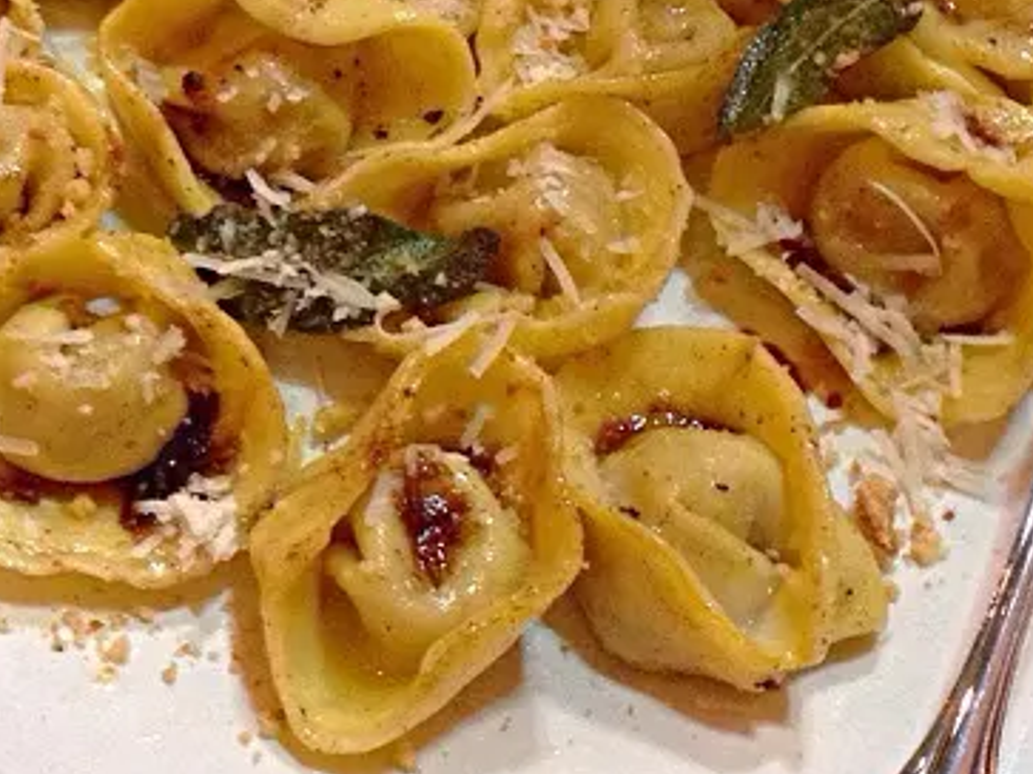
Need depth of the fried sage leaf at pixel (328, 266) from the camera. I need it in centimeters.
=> 42.7 cm.
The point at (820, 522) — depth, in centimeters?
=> 40.6 cm.
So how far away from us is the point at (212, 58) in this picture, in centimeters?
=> 45.6 cm.
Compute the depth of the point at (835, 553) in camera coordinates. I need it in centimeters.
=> 40.4 cm.
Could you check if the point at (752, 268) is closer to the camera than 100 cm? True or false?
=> True.
